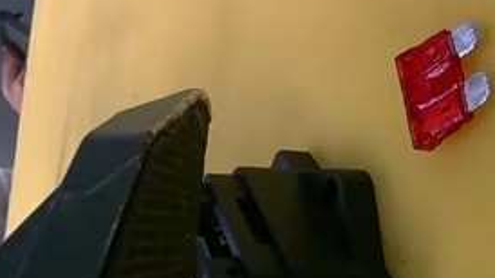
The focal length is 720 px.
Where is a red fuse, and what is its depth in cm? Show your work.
Location: (441, 101)
Endpoints: (433, 34), (454, 130)
Size in the image = sqrt((454 - 433)^2 + (130 - 34)^2) = 98 px
Physical size ≈ 1.7 cm
Depth = focal length * physical size / size in the image = 720 * 1.7 / 98 = 12.5 cm
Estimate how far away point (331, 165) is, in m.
0.151
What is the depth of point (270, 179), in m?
0.140
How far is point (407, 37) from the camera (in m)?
0.135
